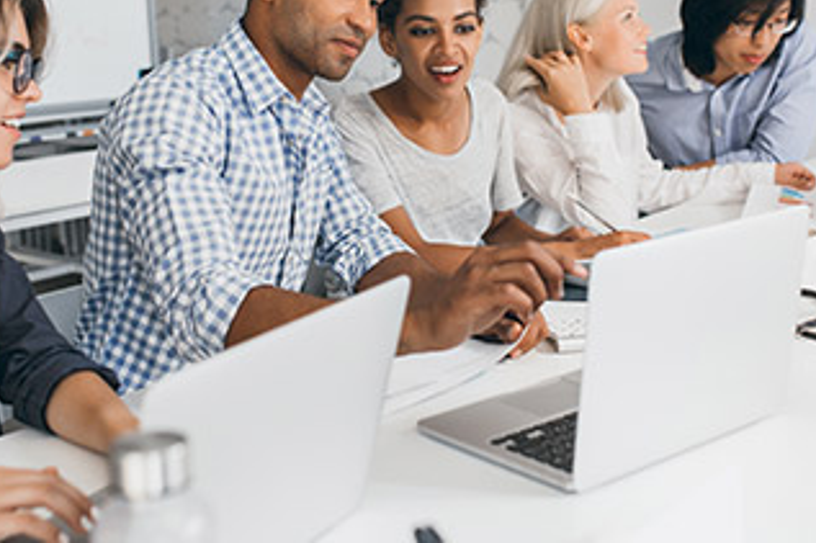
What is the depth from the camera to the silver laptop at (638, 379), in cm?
99.1
